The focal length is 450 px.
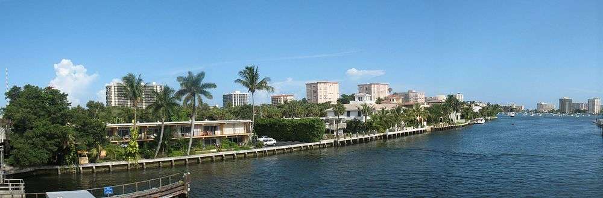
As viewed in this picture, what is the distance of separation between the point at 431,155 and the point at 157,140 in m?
41.3

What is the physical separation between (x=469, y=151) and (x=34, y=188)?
60848 millimetres

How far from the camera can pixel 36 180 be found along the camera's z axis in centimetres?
4875

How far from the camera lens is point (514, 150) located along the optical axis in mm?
73438

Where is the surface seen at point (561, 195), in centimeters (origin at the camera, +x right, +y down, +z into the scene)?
(2228, 830, 3822)

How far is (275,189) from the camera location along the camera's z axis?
42656 millimetres

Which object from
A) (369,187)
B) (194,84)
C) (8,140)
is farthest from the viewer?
(194,84)

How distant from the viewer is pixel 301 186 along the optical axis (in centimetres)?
4400

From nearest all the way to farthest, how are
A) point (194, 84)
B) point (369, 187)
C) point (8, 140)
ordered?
point (369, 187) → point (8, 140) → point (194, 84)

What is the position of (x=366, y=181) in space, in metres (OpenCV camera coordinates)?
(6.71, 8.52, 46.09)

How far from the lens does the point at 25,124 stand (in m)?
52.5

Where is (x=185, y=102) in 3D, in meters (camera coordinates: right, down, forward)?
(-16.60, 0.56, 63.69)

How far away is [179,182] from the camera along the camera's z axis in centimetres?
3819

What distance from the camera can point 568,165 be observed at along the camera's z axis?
54375 millimetres

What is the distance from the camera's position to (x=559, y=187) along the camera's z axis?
41562 millimetres

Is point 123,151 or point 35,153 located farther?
point 123,151

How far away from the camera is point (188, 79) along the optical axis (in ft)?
209

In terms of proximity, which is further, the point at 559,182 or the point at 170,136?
the point at 170,136

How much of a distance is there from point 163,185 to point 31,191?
12478mm

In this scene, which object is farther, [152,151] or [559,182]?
[152,151]

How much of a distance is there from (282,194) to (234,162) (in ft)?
76.7

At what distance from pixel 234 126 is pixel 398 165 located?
1230 inches

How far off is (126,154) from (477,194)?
1659 inches
